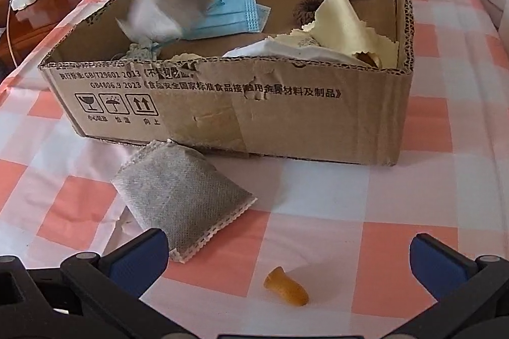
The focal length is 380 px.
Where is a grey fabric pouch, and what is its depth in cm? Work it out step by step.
Location: (167, 184)
Edges: (141, 227), (210, 163)
Apparent span = sqrt((210 - 141)**2 + (227 - 163)**2) = 94 px
Actual span ~ 5.9 cm
Depth = focal length * actual span / apparent span = 380 * 5.9 / 94 = 23.9 cm
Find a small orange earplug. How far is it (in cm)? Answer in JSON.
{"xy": [279, 282], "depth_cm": 18.6}
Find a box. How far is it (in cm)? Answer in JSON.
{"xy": [257, 105], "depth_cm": 21.3}
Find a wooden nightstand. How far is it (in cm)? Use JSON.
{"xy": [30, 25], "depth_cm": 60.3}
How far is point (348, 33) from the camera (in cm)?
25.0
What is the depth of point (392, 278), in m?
0.187
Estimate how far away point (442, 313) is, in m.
0.064
